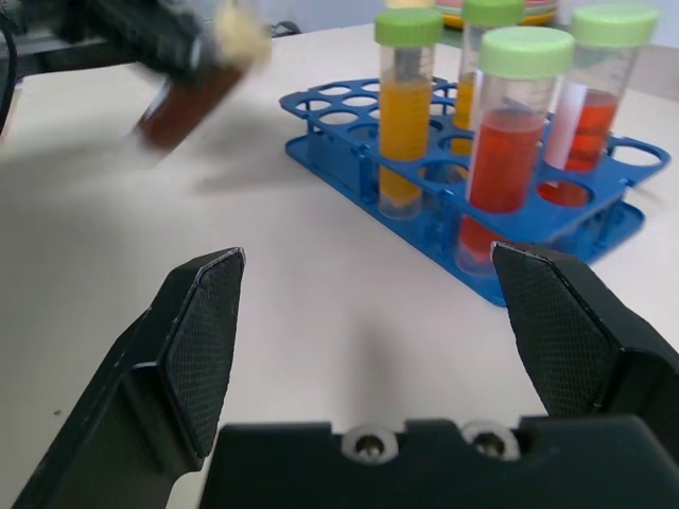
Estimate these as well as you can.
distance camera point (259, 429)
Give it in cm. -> 5.3 cm.
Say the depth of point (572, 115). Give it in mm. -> 204 mm.
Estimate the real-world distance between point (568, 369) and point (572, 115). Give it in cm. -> 17.6 cm.
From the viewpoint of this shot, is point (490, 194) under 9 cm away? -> Nope.
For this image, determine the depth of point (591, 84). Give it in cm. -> 19.2 cm.
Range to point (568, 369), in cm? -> 7.2 cm.
